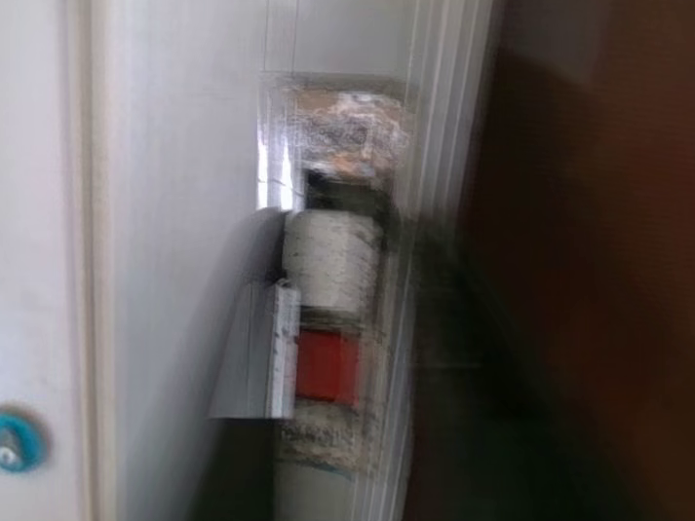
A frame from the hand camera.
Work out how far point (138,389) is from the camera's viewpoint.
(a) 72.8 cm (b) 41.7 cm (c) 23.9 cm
b

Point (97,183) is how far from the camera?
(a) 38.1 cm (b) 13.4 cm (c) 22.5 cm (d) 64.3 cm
a

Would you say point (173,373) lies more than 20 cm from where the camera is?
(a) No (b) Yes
b

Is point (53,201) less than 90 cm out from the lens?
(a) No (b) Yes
b

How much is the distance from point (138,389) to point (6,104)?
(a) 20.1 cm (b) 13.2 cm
a

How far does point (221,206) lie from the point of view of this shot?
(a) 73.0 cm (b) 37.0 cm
b

